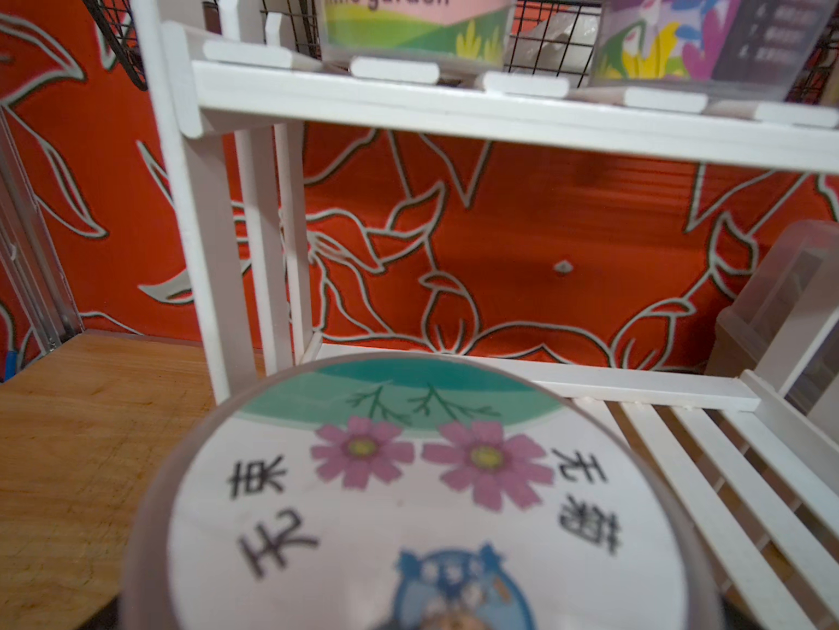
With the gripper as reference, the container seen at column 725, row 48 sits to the right.
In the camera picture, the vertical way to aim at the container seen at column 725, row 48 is up.
